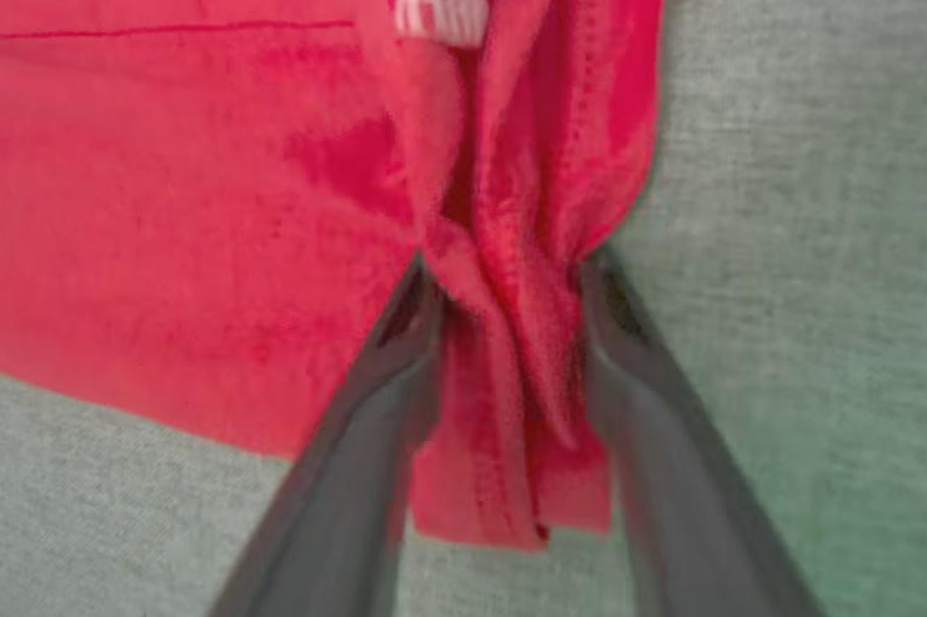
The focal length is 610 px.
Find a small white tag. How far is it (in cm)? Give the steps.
Location: (441, 15)
Edges: (395, 2), (486, 20)
Apparent size = √((486 - 395)² + (20 - 2)²) = 93 px
Physical size ≈ 1.3 cm
Distance = focal length · physical size / apparent size = 610 · 1.3 / 93 = 8.5 cm
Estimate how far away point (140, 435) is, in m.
0.124
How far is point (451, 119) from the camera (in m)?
0.086
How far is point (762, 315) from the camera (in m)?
0.087
